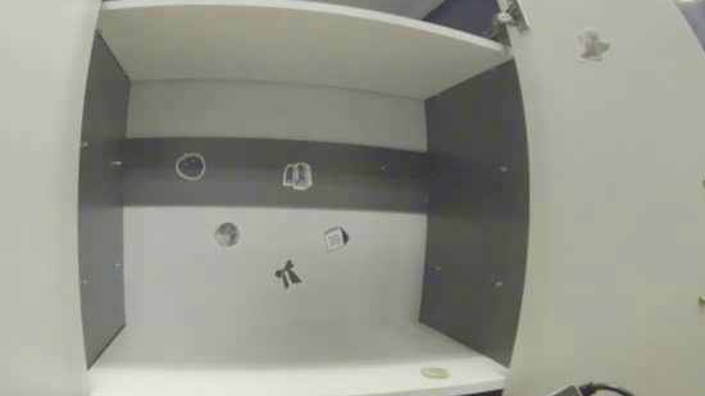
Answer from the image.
The z-distance from the camera to point x=530, y=57 is 48.2 centimetres.
From the viewpoint of this photo, point x=349, y=271 is 71.1 centimetres away.
When point x=444, y=324 and point x=95, y=354 are compared by distance to the camera, the closer is point x=95, y=354.
Seen from the camera, point x=13, y=83 lies at a depth of 19.8 centimetres.
In camera coordinates, point x=528, y=165 has a depth of 49.7 centimetres.
Looking through the camera, point x=145, y=246 is about 61.0 centimetres away.
From point x=145, y=246 to point x=530, y=57 it is 67.3 centimetres.
The distance separating point x=528, y=165 and point x=13, y=83 is roughly 53.8 centimetres.
